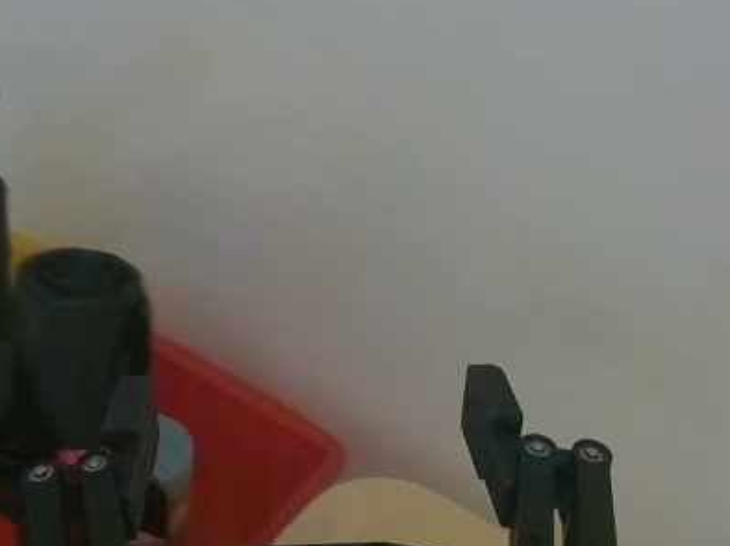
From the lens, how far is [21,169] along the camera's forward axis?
55.2 cm

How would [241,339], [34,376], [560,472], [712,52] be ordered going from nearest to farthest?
[560,472], [34,376], [712,52], [241,339]

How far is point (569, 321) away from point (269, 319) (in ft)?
0.641

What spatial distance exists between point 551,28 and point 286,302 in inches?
8.99

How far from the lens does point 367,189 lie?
0.397m

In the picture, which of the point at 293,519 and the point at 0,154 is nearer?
the point at 293,519

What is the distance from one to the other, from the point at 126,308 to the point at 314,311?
0.697ft

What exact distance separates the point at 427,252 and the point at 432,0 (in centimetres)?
12.7

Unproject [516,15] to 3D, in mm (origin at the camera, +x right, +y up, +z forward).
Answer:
(66, 113, 326)

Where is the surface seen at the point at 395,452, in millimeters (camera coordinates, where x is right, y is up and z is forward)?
(18, -112, 462)

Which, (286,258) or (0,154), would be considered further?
(0,154)

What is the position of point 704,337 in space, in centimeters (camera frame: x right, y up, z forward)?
(14.6, -2.8, 33.4)

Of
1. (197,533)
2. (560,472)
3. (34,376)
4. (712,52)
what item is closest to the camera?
(560,472)

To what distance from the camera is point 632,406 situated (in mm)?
361

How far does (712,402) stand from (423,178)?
166 millimetres

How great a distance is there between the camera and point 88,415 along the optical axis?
0.258 metres

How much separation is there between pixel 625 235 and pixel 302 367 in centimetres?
22.3

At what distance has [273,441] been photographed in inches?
16.96

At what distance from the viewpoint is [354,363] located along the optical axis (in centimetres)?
45.2

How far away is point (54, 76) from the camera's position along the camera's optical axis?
1.608ft

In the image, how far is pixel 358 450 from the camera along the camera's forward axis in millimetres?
479

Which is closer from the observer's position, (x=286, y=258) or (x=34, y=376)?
(x=34, y=376)

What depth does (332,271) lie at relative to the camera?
0.433 meters
